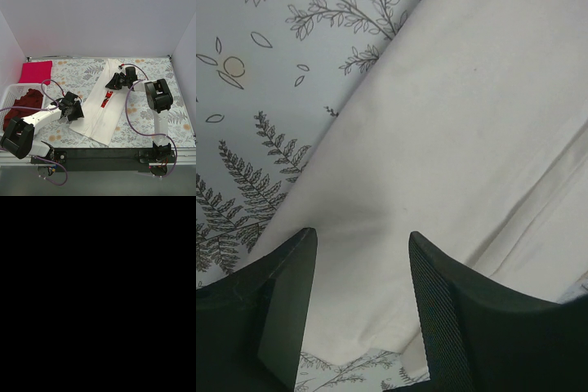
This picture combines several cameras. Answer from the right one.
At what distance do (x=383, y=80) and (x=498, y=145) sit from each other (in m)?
0.076

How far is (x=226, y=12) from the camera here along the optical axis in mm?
106

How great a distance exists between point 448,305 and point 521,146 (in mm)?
132

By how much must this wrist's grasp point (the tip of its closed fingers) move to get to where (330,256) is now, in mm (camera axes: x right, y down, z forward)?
(-19, 14, 24)

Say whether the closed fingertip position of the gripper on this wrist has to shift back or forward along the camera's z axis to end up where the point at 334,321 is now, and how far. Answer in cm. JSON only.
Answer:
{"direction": "forward", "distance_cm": 4.3}

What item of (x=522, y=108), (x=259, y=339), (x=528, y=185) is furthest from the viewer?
(x=528, y=185)

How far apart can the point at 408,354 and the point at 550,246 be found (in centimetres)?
13.5

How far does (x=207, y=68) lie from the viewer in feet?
0.364

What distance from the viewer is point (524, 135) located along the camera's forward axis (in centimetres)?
18.1

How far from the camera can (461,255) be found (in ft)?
0.700

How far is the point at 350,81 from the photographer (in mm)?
135

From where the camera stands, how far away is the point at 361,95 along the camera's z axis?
13.7cm

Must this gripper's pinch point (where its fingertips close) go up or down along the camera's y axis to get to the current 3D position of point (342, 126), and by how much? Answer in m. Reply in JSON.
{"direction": "up", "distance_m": 0.050}

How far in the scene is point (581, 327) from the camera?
0.038 meters

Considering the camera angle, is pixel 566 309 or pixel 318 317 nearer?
pixel 566 309

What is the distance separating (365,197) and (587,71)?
133mm

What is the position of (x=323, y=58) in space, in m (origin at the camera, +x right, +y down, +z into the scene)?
(-0.027, -0.055, 0.126)

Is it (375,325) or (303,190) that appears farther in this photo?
(375,325)

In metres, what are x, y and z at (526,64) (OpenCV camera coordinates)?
(0.064, -0.063, 0.158)

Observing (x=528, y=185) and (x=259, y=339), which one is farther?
(x=528, y=185)

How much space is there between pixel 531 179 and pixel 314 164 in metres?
0.134

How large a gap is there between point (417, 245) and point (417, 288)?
1.6 cm

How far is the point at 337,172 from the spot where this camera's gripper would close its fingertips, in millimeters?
33

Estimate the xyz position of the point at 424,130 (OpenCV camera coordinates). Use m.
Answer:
(0.015, -0.031, 0.156)

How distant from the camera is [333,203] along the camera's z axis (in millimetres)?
158

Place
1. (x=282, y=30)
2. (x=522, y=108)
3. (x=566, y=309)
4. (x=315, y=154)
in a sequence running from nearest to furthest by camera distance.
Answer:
(x=566, y=309) → (x=282, y=30) → (x=315, y=154) → (x=522, y=108)

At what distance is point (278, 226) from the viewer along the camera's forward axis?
15.2 centimetres
